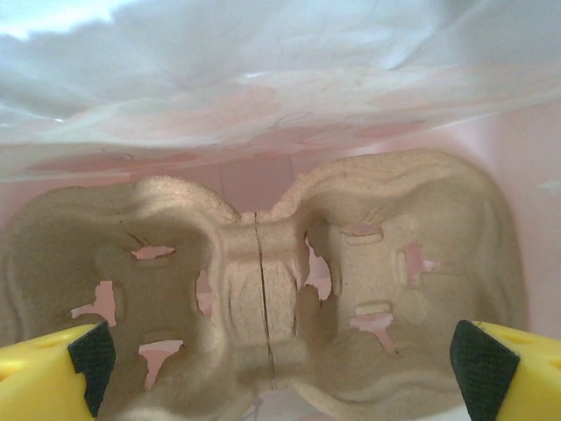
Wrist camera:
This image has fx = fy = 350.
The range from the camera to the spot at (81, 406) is 0.080 metres.
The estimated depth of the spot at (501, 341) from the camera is 0.076 metres.
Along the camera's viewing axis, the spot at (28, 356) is 0.072 metres out.
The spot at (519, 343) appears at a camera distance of 0.075 metres.
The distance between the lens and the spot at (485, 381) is 0.079 metres.
